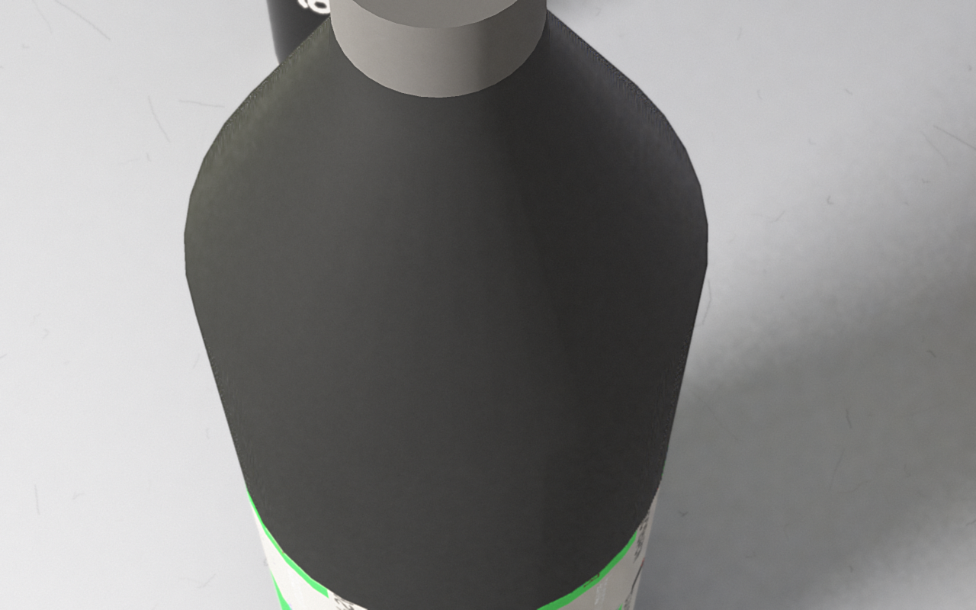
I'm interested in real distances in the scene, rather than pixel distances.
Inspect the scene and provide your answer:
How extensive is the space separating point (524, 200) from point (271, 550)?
141 millimetres

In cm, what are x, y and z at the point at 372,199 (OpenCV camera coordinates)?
(-1.7, -1.5, 27.4)

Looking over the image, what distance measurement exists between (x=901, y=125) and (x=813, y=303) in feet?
0.23

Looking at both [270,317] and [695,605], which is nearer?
[270,317]

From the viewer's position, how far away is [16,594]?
0.53 metres

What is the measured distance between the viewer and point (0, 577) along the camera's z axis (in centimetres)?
53.6

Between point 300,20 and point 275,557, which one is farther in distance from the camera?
point 300,20

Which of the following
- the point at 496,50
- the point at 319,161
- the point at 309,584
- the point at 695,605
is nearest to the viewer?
the point at 496,50

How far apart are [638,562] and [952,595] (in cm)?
16.1

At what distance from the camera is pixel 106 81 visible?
0.61 meters

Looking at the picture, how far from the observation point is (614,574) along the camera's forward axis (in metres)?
0.39

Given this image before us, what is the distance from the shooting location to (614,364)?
0.985 ft

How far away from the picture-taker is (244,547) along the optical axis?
0.54 meters

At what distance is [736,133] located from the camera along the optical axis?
0.60m

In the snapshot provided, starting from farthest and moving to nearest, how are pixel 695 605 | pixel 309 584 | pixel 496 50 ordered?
1. pixel 695 605
2. pixel 309 584
3. pixel 496 50

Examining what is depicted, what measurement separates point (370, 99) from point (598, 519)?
0.11 metres

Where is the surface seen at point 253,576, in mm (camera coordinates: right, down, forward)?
(-66, 76, 537)

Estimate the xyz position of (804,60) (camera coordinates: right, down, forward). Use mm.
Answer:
(102, -79, 617)

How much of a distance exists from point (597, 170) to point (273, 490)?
96 millimetres

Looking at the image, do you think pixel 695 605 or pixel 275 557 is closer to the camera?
pixel 275 557

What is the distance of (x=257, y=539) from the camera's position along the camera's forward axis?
542mm

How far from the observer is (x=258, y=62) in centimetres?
61.6

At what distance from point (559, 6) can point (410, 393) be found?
0.35 m
